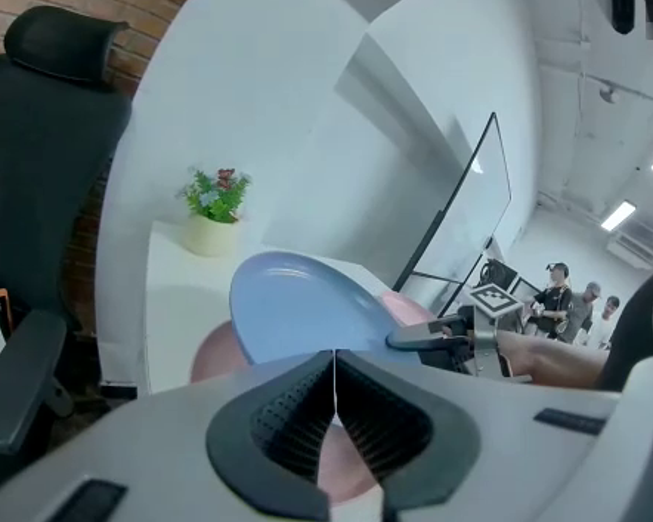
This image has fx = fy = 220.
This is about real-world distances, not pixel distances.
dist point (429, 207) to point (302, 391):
1.586m
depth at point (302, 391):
0.079m
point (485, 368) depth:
0.211m
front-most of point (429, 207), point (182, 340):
Point (182, 340)
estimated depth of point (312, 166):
0.819m
